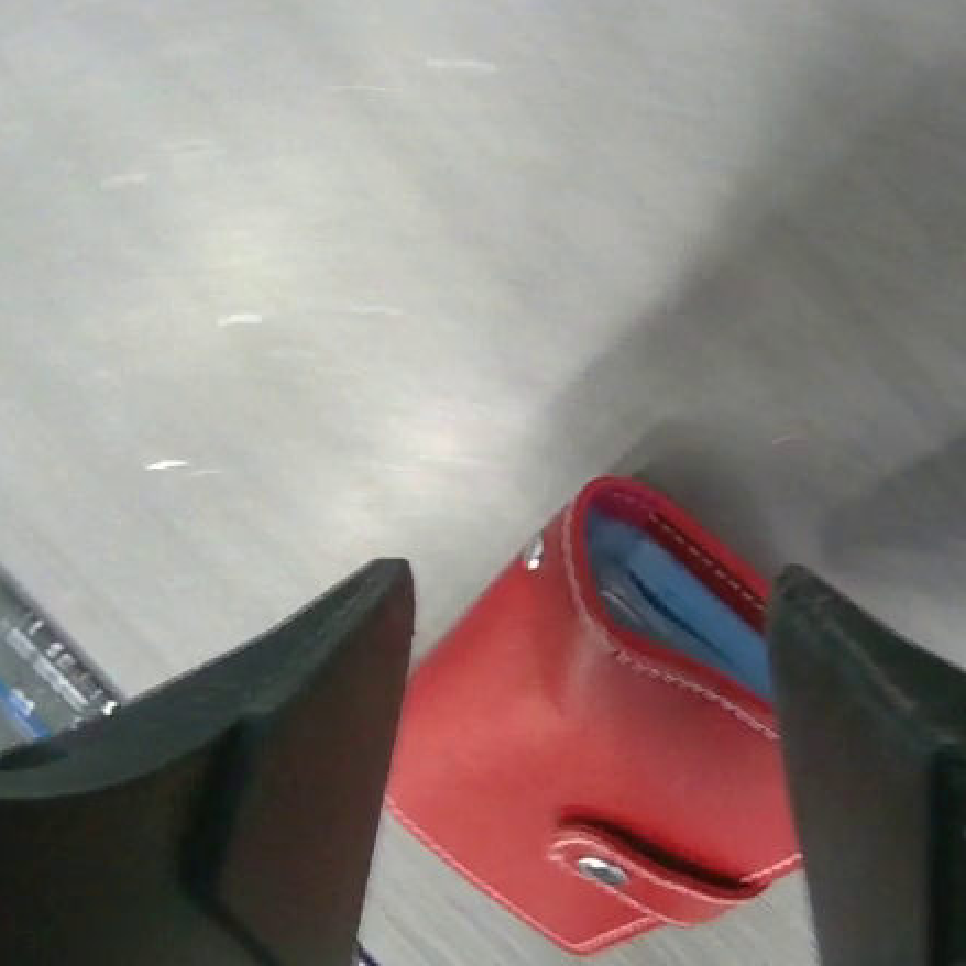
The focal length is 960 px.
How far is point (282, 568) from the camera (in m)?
0.23
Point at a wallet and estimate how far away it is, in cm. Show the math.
Position in the image: (584, 784)
Opposite edges: (472, 610), (789, 872)
Size in the image = √((789 − 472)² + (872 − 610)²) = 411 px
Physical size ≈ 7.2 cm
Depth = focal length × physical size ÷ size in the image = 960 × 7.2 ÷ 411 = 16.8 cm
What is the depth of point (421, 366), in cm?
17.5
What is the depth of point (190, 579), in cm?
25.1
